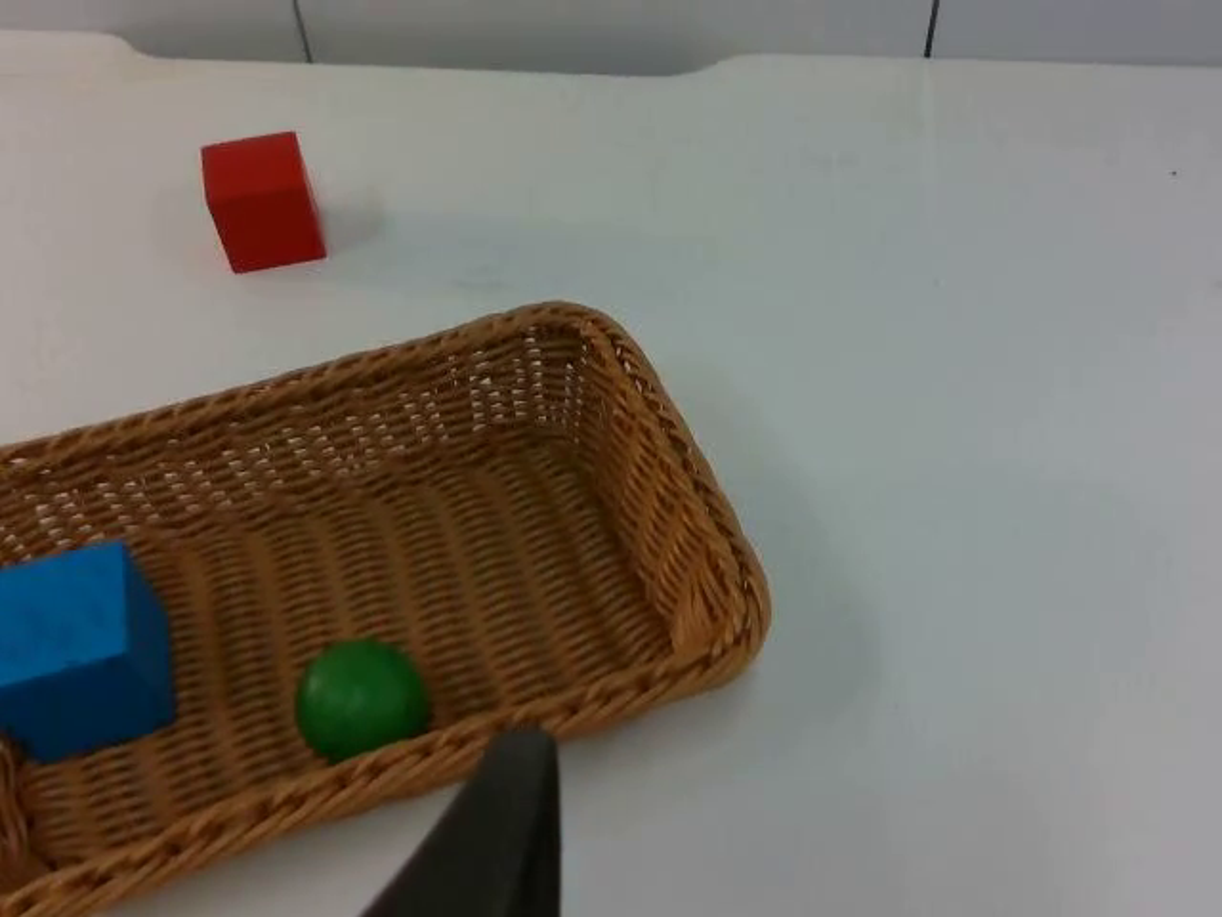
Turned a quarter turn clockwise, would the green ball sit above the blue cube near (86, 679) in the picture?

No

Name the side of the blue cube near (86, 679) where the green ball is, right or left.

Right

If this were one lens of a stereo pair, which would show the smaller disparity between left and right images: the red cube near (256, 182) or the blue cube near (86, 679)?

The red cube

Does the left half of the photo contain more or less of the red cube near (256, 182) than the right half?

More

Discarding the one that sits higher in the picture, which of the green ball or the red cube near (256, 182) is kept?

The green ball

